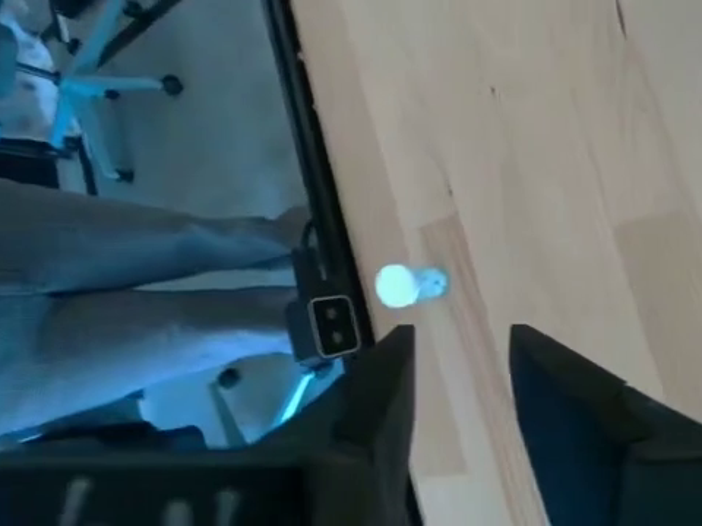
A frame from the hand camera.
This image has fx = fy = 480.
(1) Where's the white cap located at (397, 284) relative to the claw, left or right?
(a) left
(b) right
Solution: a
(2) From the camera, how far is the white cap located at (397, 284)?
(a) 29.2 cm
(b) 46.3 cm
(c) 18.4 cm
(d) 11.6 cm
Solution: a
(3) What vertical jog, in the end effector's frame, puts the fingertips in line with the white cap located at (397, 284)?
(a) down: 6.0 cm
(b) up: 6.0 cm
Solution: a
